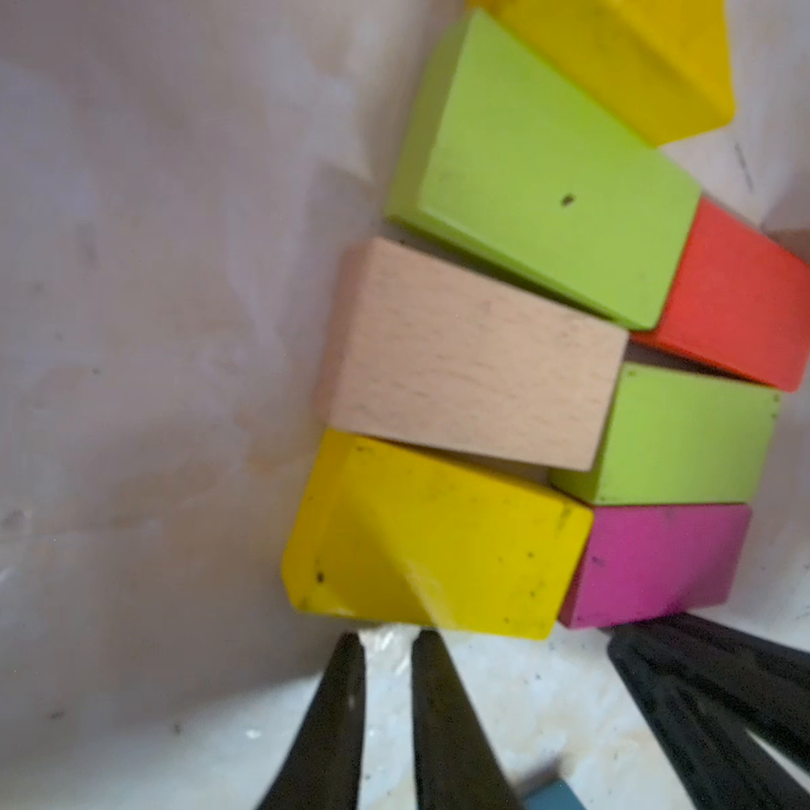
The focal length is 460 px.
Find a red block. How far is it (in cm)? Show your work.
Location: (741, 302)
Edge pixels: (713, 366), (774, 243)
Apparent size = sqrt((774 - 713)**2 + (366 - 243)**2) = 137 px
Actual size ~ 3.1 cm
Depth = focal length * actual size / apparent size = 460 * 3.1 / 137 = 10.4 cm
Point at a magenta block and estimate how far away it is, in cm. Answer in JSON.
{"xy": [657, 560], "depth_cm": 11.2}
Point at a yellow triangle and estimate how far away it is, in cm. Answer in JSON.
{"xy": [629, 57], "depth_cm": 6.9}
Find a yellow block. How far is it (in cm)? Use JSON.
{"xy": [432, 553], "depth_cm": 8.6}
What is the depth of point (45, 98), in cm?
6.2
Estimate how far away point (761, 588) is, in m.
0.163
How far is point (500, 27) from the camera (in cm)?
7.1
